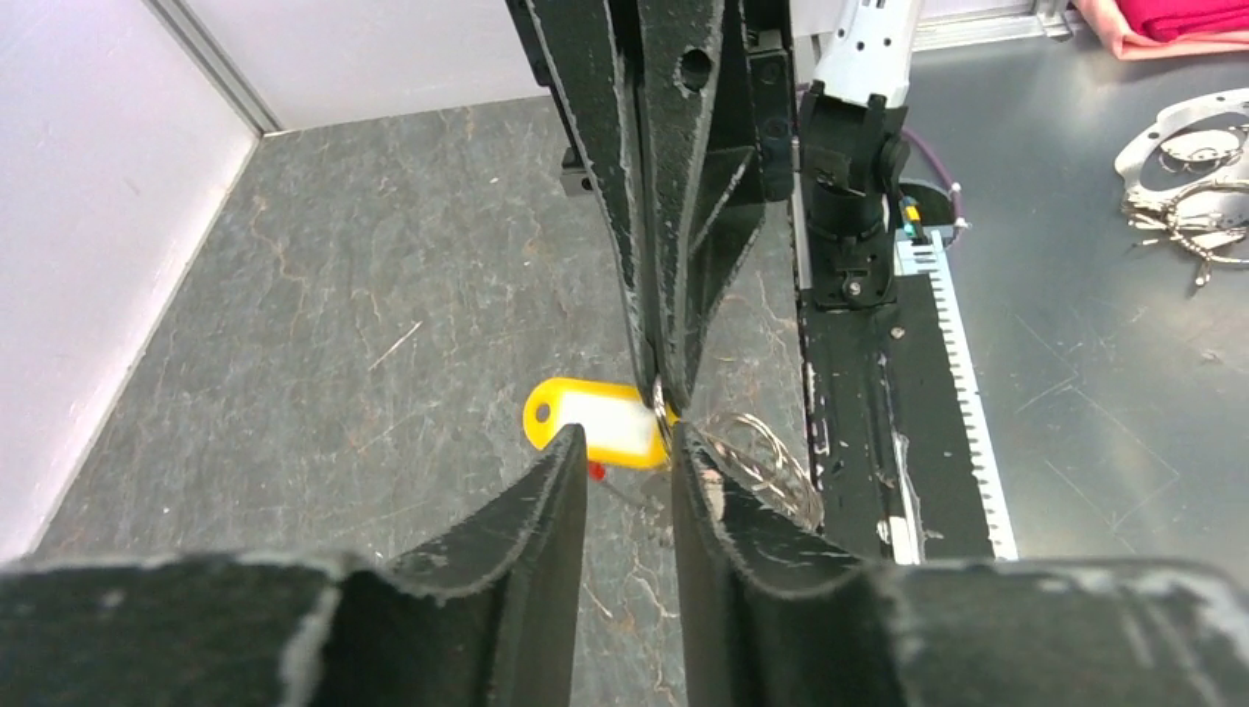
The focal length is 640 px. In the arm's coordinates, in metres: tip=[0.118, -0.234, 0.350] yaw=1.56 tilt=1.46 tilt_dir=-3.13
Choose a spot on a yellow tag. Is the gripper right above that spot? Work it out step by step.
Yellow tag: pixel (600, 405)
Spot straight below the gripper: (644, 467)
Gap right in the picture ≈ -0.011 m
Gap up in the picture ≈ 0.016 m
Picture right, in the arm's axes = (cos(yaw), sin(yaw)) = (cos(1.56), sin(1.56)) = (0.011, 1.000)
Picture up, in the arm's axes = (-sin(yaw), cos(yaw)) = (-1.000, 0.011)
Move = gap right × picture right + gap up × picture up = -0.011 × (0.011, 1.000) + 0.016 × (-1.000, 0.011) = (-0.016, -0.011) m
Goal = tip + move = (0.118, -0.234) + (-0.016, -0.011) = (0.102, -0.245) m
Length of the move = √((-0.016)² + (-0.011)²) = 0.019 m
Lined up (within 0.02 m)? 0.019 < 0.02, so yes
